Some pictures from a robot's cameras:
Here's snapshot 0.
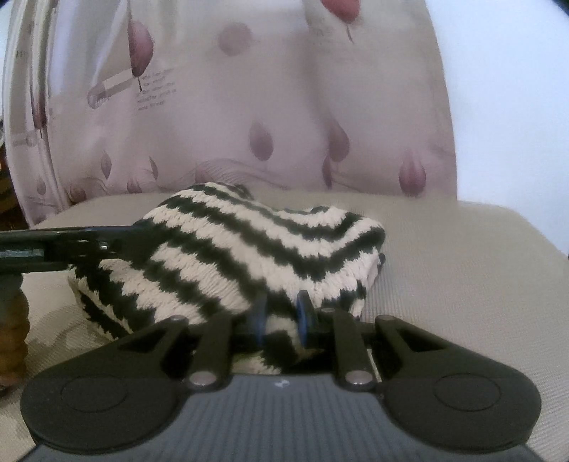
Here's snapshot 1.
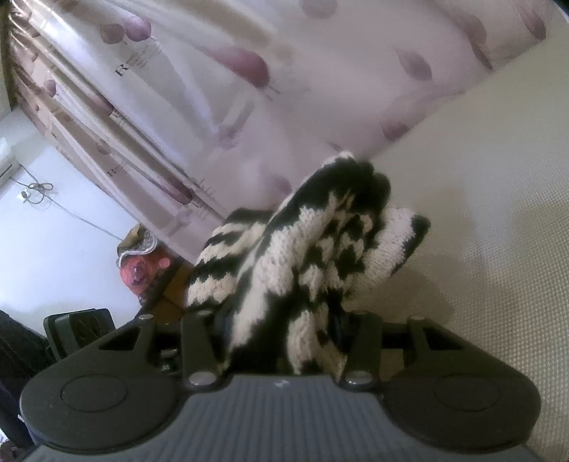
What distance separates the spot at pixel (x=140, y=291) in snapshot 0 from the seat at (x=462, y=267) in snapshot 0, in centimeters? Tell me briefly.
Straight line: 28.8 centimeters.

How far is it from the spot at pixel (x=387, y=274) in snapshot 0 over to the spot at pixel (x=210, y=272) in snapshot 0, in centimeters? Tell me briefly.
About 16.8 centimeters.

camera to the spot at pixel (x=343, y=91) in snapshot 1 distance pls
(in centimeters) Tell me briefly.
The camera is 48.9 centimeters from the spot at pixel (x=343, y=91) in snapshot 1.

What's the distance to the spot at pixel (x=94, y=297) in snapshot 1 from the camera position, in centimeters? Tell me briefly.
Somewhere near 128.5 centimeters.

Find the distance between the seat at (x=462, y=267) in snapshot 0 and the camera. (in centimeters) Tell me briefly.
Looks like 22.9 centimeters.

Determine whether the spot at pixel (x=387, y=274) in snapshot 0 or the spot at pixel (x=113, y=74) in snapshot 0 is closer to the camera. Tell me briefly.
The spot at pixel (x=387, y=274) in snapshot 0, I think.

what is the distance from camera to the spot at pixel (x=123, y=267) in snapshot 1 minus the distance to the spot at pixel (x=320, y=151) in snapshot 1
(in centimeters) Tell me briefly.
It's 50.0 centimeters farther away.

